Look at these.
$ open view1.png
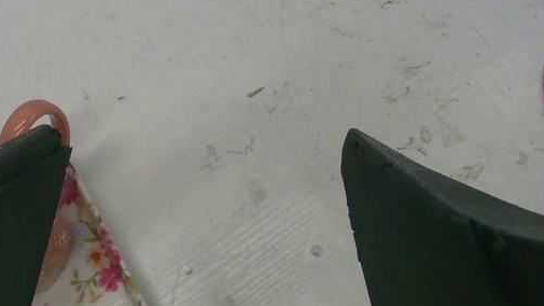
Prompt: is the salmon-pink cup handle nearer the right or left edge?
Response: Left

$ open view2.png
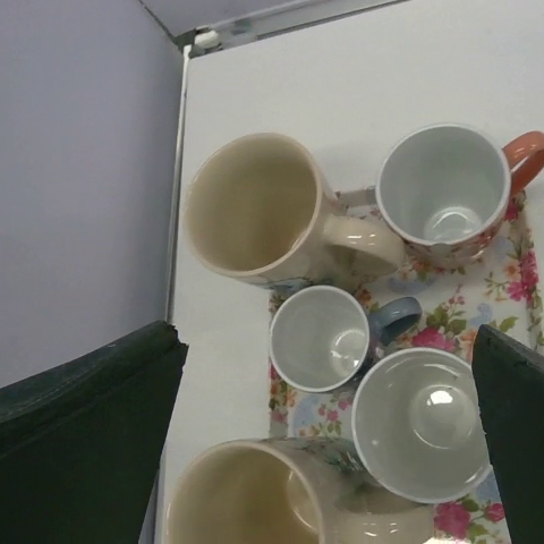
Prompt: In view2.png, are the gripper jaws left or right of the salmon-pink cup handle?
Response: Left

